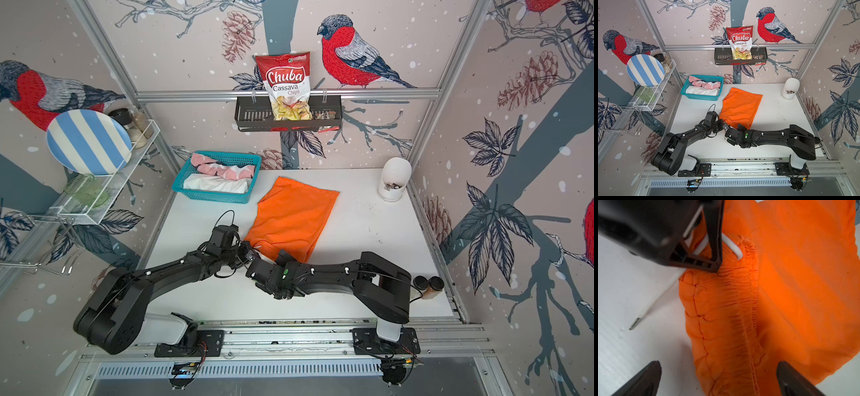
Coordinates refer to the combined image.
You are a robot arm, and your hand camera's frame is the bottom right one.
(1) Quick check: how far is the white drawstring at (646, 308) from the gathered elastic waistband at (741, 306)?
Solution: 0.098 meters or so.
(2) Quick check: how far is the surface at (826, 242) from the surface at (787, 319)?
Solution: 0.233 meters or so.
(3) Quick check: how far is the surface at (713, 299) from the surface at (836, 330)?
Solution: 0.268 meters or so.
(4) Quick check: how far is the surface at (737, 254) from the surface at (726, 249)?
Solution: 0.013 meters or so.
